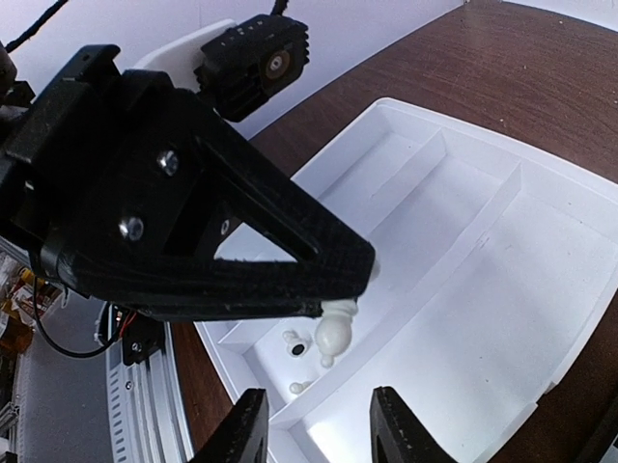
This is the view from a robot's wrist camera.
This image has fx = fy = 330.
Seen from the camera, which is farther off, the point at (541,78) or the point at (300,349)?
Answer:
The point at (541,78).
I'd like the distance from the camera to the point at (255,251).
Answer:
31.5 cm.
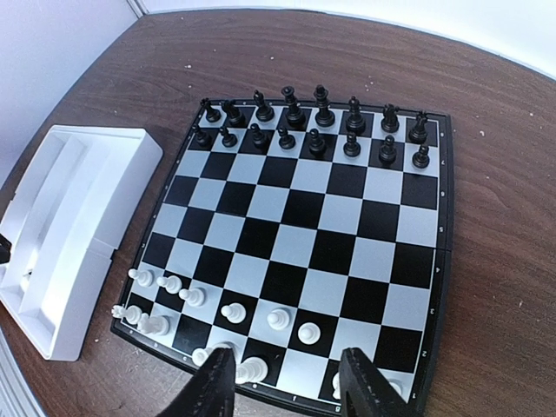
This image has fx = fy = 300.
Seen from the camera, which is farther off, the point at (396,354) or the point at (95,227)?
Answer:
The point at (95,227).
I'd like the distance from the camera to the point at (499,26).
Answer:
27.4 cm.
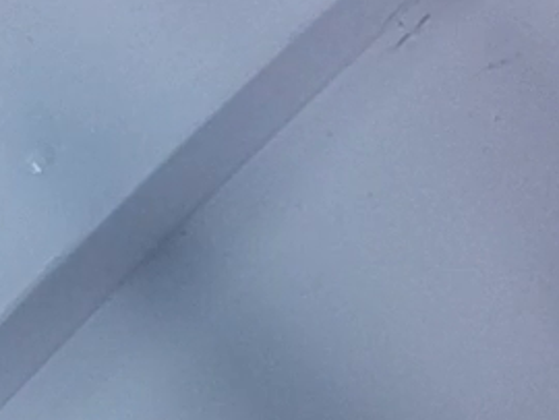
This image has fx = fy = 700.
I'd like the distance from the camera to the point at (203,214).
Answer:
12.9 cm.
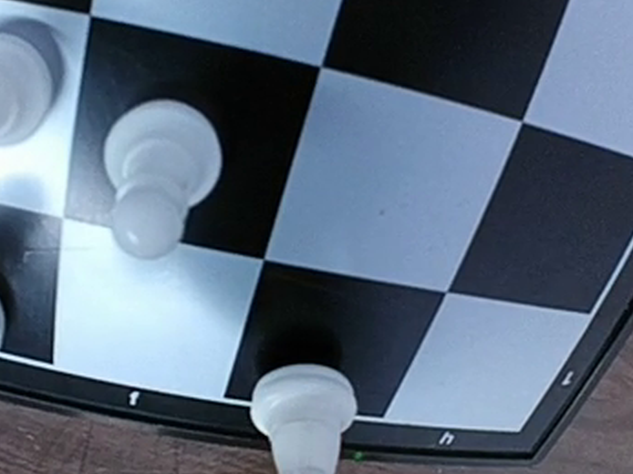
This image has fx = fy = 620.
I'd like the distance from the camera to the point at (53,128).
Answer:
8.0 cm.
